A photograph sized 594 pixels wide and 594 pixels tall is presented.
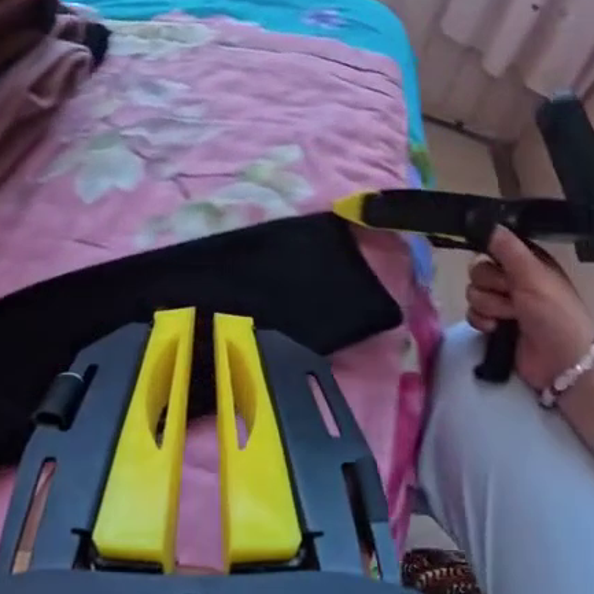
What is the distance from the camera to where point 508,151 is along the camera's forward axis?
134.2 cm

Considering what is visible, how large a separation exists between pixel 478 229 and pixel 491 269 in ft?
0.118

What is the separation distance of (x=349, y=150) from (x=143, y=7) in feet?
1.270

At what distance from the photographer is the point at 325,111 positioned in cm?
34.7

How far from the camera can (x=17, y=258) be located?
22.8 cm

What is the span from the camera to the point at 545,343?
0.222 m

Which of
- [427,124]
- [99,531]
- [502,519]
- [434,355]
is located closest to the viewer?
[99,531]

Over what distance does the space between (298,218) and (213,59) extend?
238 millimetres

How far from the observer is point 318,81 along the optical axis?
14.57 inches

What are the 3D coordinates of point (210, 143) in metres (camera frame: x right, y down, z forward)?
(-0.069, -0.130, 0.307)

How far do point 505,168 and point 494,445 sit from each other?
135.0 cm

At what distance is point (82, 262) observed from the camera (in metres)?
0.237

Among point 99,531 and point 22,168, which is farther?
point 22,168

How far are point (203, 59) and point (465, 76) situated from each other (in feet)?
3.593

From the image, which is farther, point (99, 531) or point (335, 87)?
point (335, 87)

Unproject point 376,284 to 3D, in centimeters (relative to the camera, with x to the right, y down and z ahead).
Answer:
(5.5, -0.9, 26.9)

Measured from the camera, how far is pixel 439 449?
277 millimetres

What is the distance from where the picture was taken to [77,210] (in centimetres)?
25.4

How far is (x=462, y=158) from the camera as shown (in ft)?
4.152

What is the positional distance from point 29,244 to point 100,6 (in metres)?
0.434

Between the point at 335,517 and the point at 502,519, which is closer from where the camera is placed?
the point at 335,517

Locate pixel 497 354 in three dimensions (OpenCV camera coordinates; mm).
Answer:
(146, 39, 264)

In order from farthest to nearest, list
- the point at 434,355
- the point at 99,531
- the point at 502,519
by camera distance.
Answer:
the point at 434,355 → the point at 502,519 → the point at 99,531
